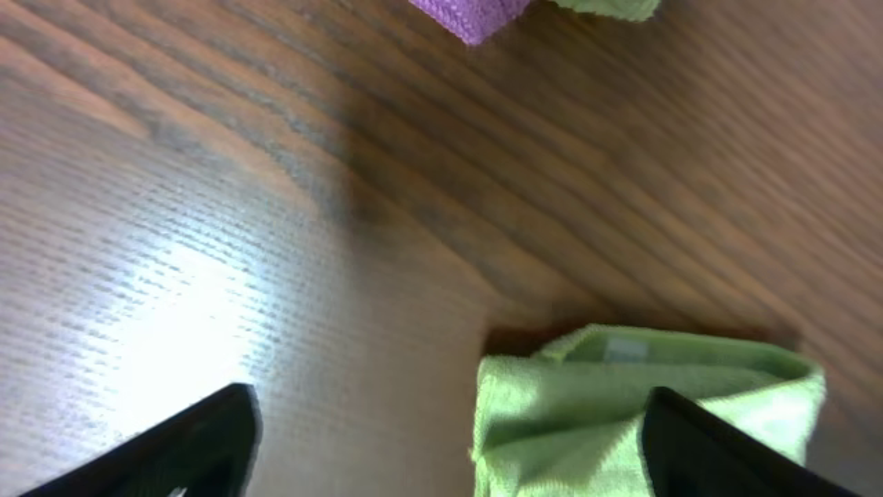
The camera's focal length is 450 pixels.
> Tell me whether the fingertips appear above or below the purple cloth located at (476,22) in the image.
below
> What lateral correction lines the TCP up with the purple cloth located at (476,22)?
0.4 inches to the right
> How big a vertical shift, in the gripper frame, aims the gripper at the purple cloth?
2.9 inches up
